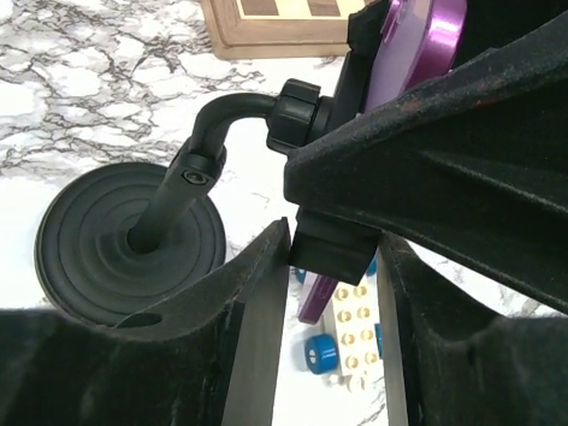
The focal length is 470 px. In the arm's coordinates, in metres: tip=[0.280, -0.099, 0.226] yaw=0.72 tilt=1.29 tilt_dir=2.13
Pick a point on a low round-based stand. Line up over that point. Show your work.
Low round-based stand: pixel (100, 282)
Spot straight below the gripper: (333, 233)
Offset right in the image ≈ -0.060 m
Offset up in the image ≈ 0.006 m, ignoring height (the point only appears below the landing spot because of the viewpoint)
Image right, in the arm's axes = (cos(yaw), sin(yaw)) = (cos(0.72), sin(0.72)) = (0.752, 0.659)
Image up, in the arm's axes = (-sin(yaw), cos(yaw)) = (-0.659, 0.752)
Move = offset right * image right + offset up * image up = -0.060 * (0.752, 0.659) + 0.006 * (-0.659, 0.752) = (-0.049, -0.035) m
Target = tip + move = (0.280, -0.099) + (-0.049, -0.035) = (0.231, -0.134) m
Length of the move = sqrt((-0.049)^2 + (-0.035)^2) = 0.060 m
Already lined up (within 0.02 m)? 0.060 >= 0.02, so no
